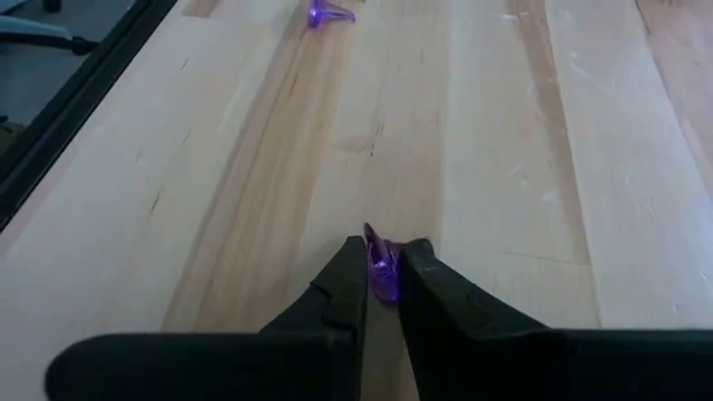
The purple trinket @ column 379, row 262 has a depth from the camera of 10.5 centimetres.
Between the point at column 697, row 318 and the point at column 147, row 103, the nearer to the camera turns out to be the point at column 697, row 318.
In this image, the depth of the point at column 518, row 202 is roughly 12.1 centimetres.
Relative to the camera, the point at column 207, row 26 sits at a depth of 17.0 centimetres.
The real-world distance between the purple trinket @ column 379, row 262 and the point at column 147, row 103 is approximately 11.3 centimetres.
